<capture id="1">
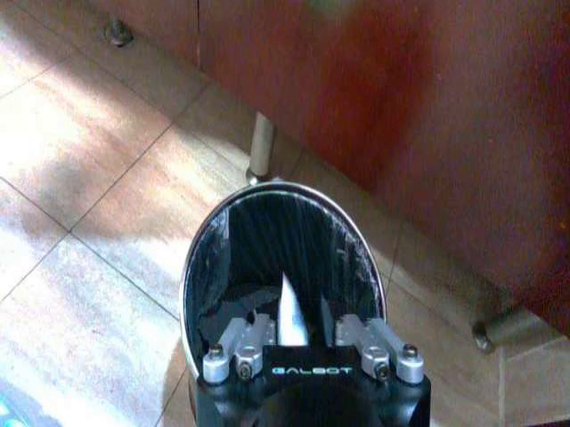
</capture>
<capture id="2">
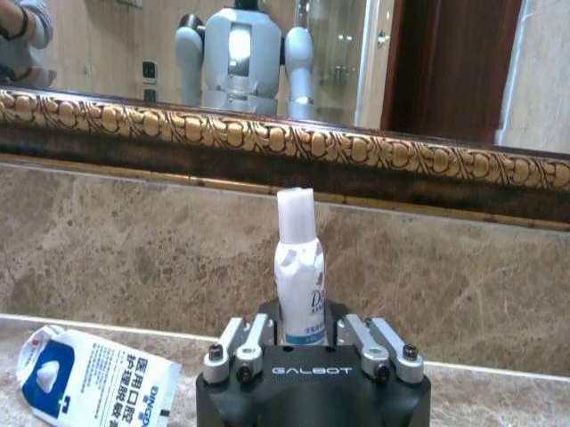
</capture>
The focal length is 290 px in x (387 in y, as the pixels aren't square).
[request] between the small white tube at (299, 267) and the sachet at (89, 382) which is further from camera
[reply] sachet
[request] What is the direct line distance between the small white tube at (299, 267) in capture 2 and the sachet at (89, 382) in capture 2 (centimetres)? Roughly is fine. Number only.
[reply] 17
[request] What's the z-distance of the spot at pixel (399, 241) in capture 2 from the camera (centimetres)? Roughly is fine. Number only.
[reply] 30
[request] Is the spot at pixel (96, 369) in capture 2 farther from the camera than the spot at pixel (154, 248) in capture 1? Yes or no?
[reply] no
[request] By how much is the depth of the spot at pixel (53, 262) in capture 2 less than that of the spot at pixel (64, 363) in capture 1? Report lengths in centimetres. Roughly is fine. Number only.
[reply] 17
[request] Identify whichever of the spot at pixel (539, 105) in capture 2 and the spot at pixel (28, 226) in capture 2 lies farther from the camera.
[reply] spot at pixel (539, 105) in capture 2
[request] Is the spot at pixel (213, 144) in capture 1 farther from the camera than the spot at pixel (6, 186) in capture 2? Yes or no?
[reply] yes
